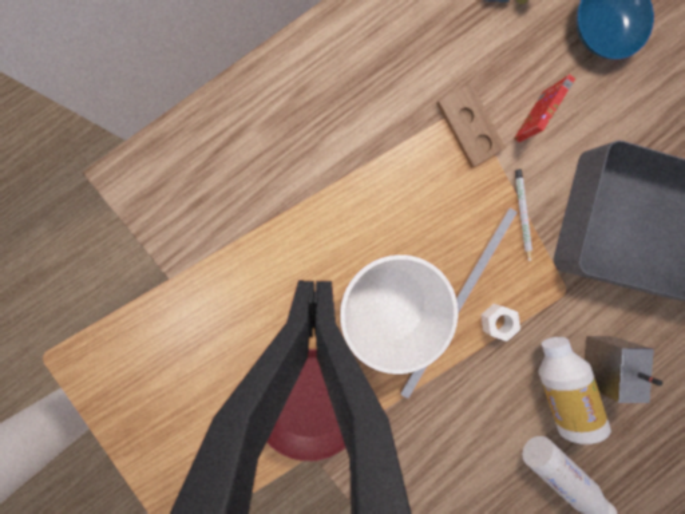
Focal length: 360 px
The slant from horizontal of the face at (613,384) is 89°.
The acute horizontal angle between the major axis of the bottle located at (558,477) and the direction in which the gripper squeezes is 42°.
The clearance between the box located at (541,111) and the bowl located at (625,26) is 2.4 inches.
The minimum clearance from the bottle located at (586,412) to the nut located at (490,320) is 1.4 inches.
